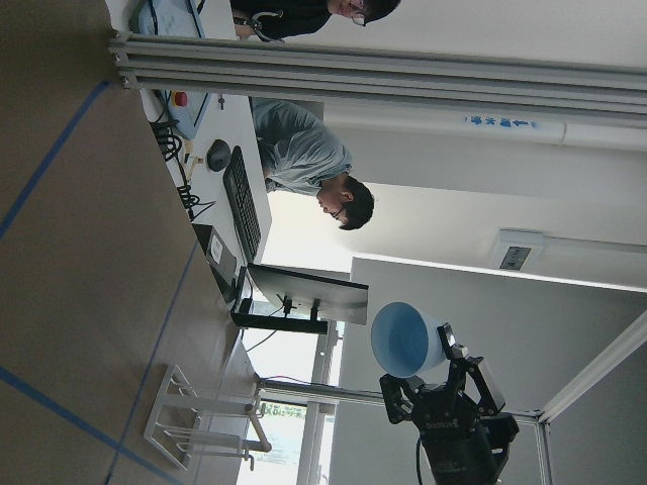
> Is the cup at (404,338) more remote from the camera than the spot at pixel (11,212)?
yes
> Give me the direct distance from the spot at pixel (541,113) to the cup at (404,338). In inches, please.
12.6 inches
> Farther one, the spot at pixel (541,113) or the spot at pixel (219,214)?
the spot at pixel (219,214)
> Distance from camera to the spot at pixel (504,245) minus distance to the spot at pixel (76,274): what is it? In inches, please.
82.0 inches
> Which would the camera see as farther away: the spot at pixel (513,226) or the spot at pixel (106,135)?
the spot at pixel (513,226)
